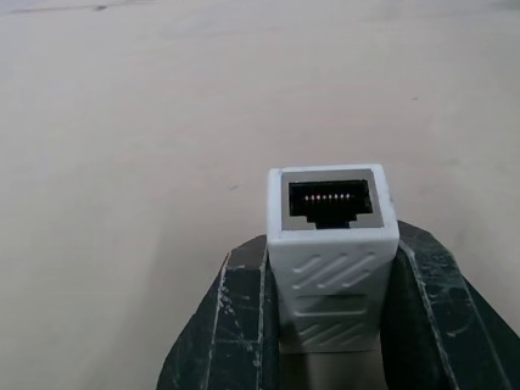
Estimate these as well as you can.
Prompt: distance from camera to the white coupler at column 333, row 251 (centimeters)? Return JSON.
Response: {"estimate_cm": 7.7}

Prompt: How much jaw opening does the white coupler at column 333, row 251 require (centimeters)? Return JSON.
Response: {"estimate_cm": 2.0}

